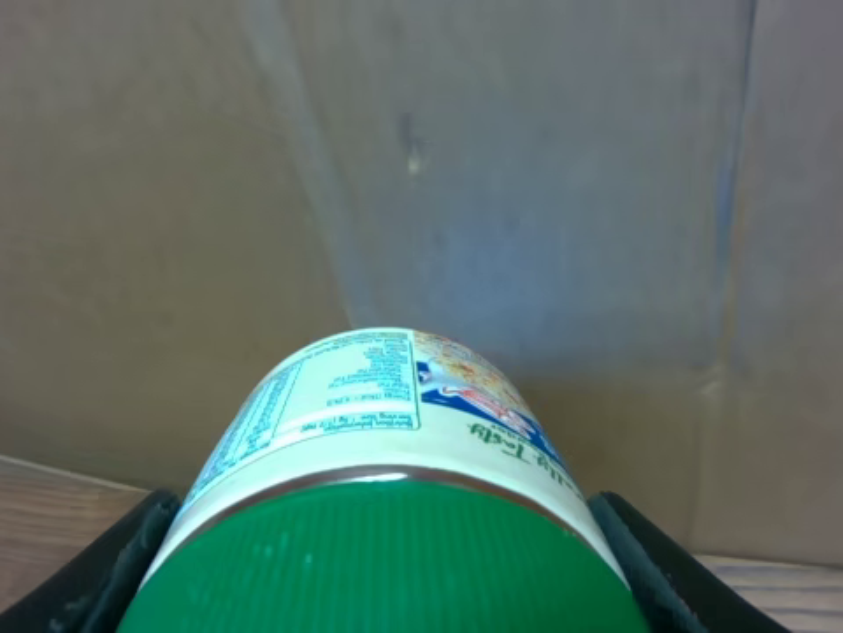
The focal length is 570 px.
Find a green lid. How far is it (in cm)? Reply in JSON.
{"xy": [413, 556], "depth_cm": 5.9}
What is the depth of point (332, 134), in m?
0.195
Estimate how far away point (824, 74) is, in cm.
14.6
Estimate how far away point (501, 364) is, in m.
0.240
